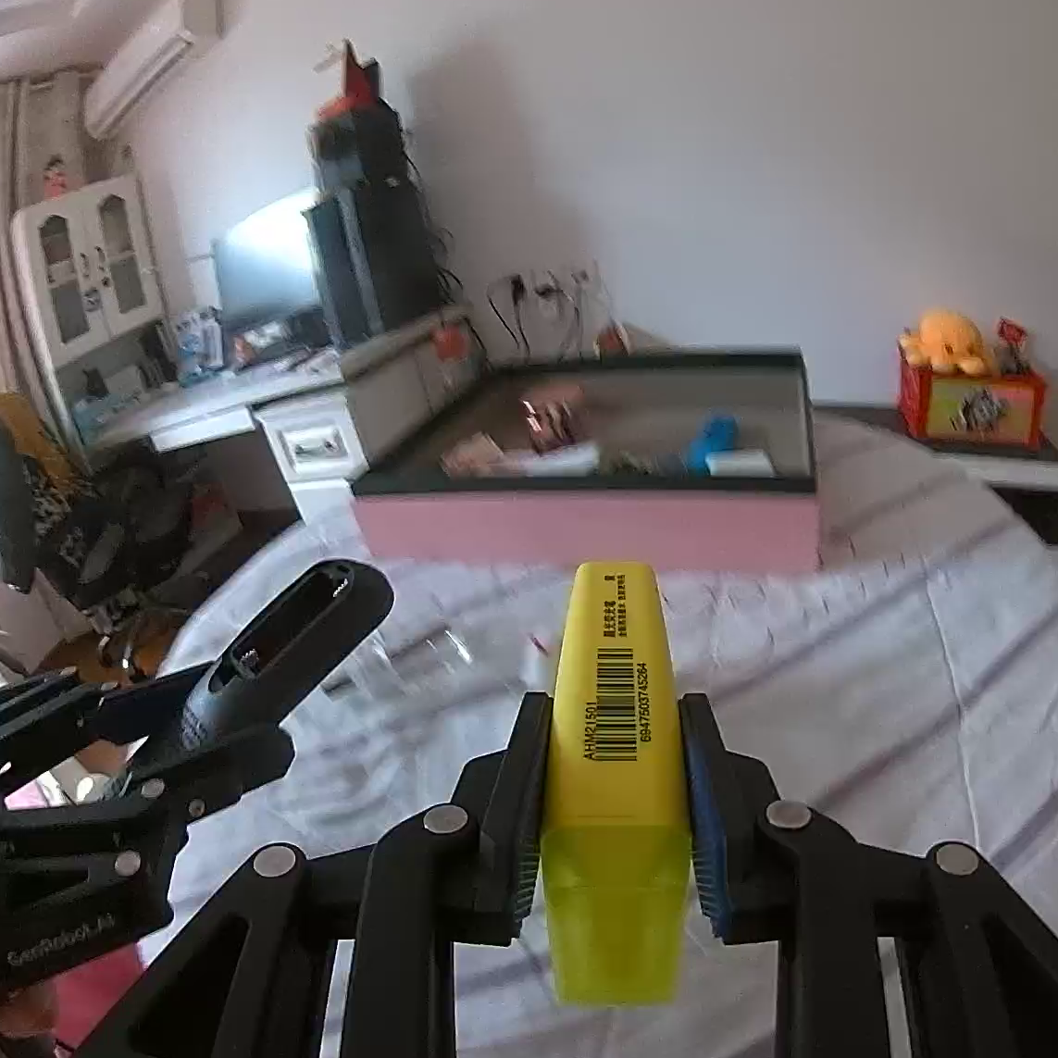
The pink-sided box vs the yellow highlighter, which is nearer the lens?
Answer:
yellow highlighter
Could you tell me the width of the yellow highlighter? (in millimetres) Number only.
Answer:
23
